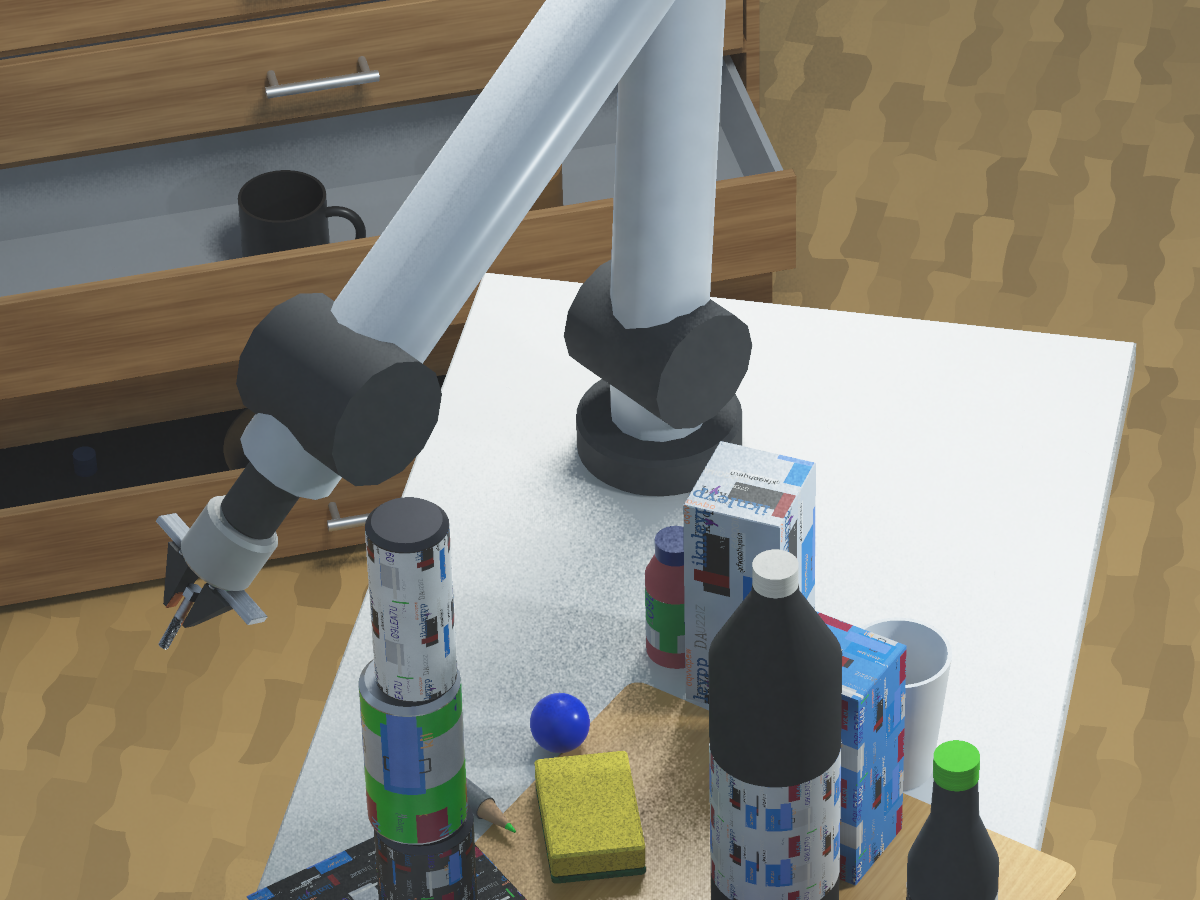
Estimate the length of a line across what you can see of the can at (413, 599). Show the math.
Physical span ≈ 5.2 cm
Endpoints: (370, 602), (452, 597)
Apparent span = √((452 - 370)² + (602 - 597)²) = 82 px
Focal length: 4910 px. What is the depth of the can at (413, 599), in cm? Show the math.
Depth = focal length × physical span / apparent span = 4910 × 5.2 / 82 = 311.4 cm
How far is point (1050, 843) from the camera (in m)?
4.466
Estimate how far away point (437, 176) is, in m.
3.389
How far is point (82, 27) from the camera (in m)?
4.570
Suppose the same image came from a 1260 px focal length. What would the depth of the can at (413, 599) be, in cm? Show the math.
Depth = focal length × physical span / apparent span = 1260 × 5.2 / 82 = 79.9 cm
